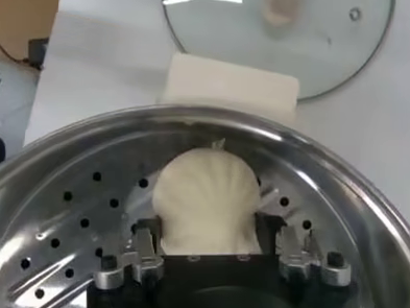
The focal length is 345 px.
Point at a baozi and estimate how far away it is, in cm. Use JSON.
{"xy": [205, 194], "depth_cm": 22.7}
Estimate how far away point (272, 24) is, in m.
0.406
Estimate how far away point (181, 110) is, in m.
0.192
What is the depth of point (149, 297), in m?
0.138
